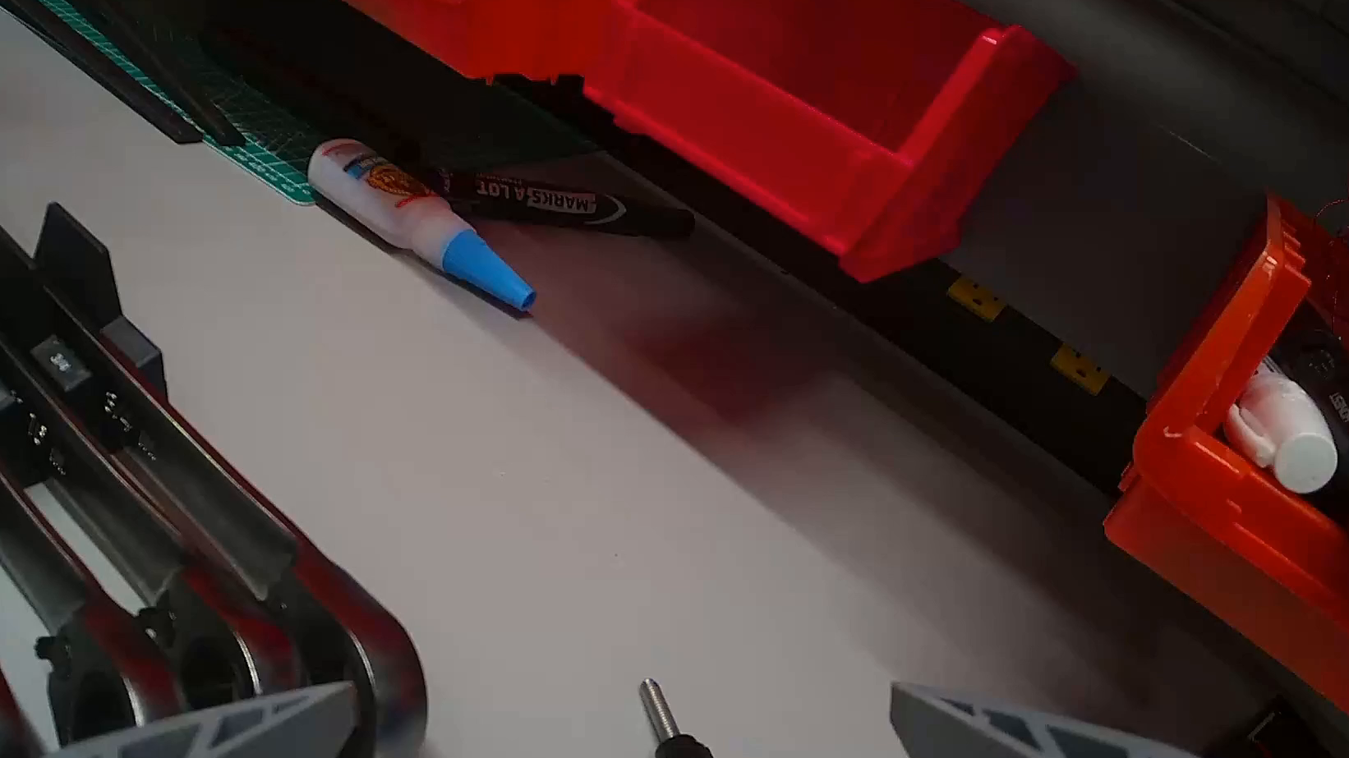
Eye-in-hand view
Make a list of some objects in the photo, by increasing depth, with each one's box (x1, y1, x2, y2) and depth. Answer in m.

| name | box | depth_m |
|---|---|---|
| white glue bottle | [1224, 360, 1337, 494] | 0.147 |
| white glue bottle | [308, 139, 536, 312] | 0.301 |
| black marker | [427, 168, 693, 238] | 0.352 |

